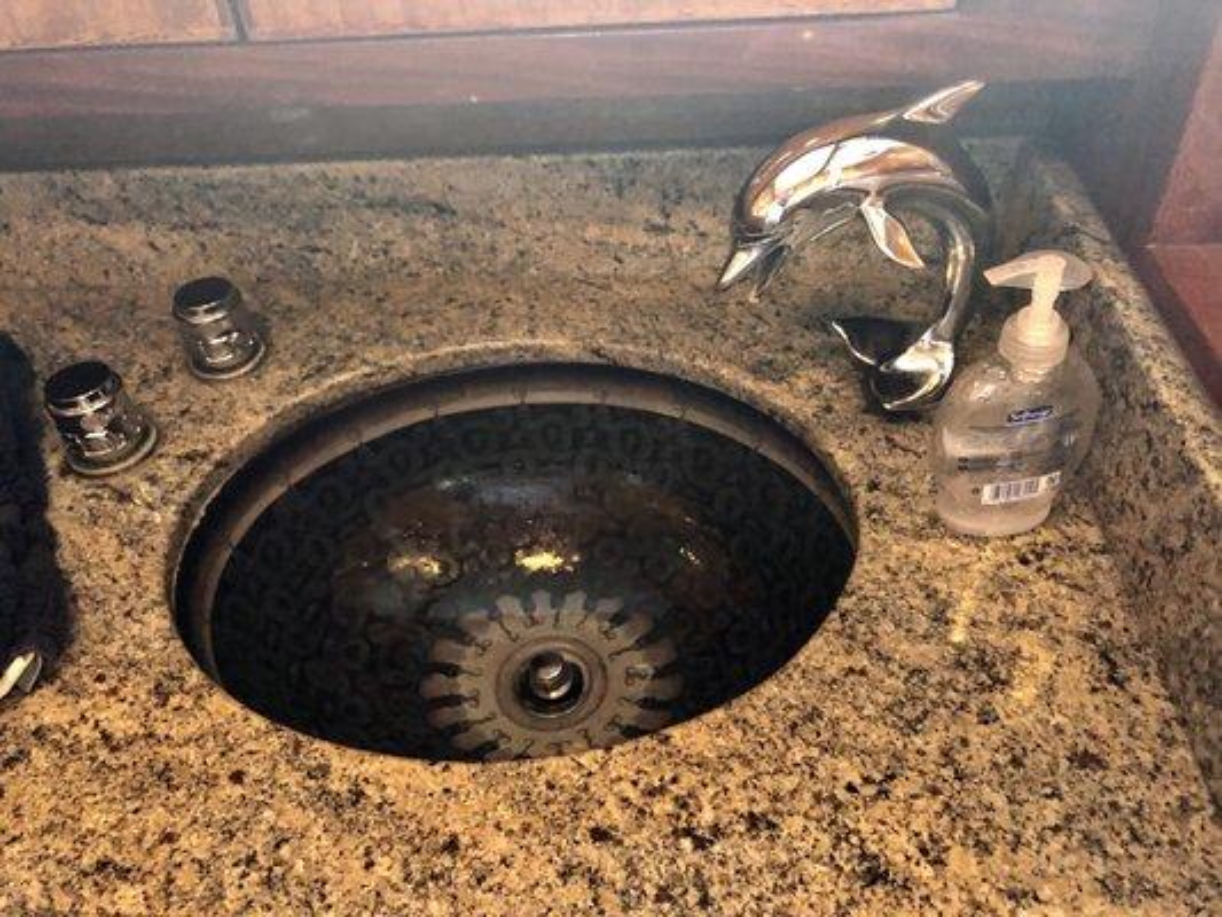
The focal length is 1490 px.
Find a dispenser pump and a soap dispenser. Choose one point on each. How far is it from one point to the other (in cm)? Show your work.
Dispenser pump: at (1042, 315), depth ~ 68.0 cm
Soap dispenser: at (1016, 411), depth ~ 71.1 cm
Difference across the image ~ 4.3 cm
Depth difference = 71.1 - 68.0 = 3.1 cm
Distance = sqrt(difference across the image**2 + depth difference**2) = sqrt(4.3**2 + 3.1**2) = 5.3 cm
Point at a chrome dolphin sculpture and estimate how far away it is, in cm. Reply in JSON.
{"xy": [876, 193], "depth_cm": 71.0}
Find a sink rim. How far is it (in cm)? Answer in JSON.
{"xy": [443, 402], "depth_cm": 88.1}
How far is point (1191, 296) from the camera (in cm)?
74.3
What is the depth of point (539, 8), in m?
0.774
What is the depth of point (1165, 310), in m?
0.744
